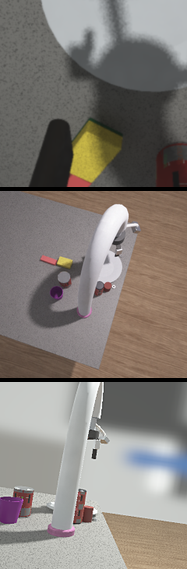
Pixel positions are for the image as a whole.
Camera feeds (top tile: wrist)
Which of the surface at (37,11) and the sponge at pixel (94,149) is at the greater distance from the camera?
the sponge at pixel (94,149)

depth from camera for the surface at (117,160)
Answer in cm.
52.8 centimeters

what depth is the surface at (100,140) at
Answer in cm.
46.2 centimeters

Can you measure the surface at (37,11) to the sponge at pixel (94,149) (cm)?
20.6 centimeters

Length of the straight line joining the surface at (100,140) and the surface at (117,160) (cm)?
8.2 centimeters

how far is it the surface at (179,16) to the surface at (30,139)
Answer in cm.
29.8 centimeters

Tell me how far into the scene the surface at (179,16) sits, measured from the camera. Answer in cm.
36.7 centimeters

